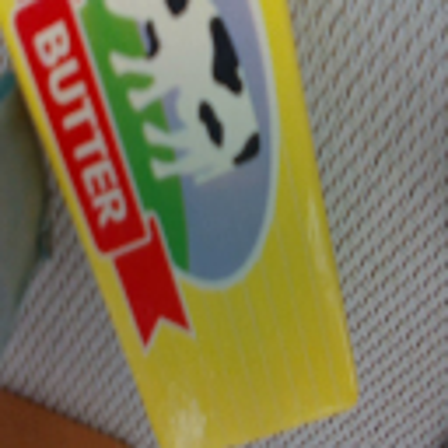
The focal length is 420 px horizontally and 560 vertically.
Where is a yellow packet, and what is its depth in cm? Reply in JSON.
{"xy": [176, 138], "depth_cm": 5.9}
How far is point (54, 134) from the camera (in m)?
0.061
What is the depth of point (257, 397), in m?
0.071
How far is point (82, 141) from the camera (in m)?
0.061
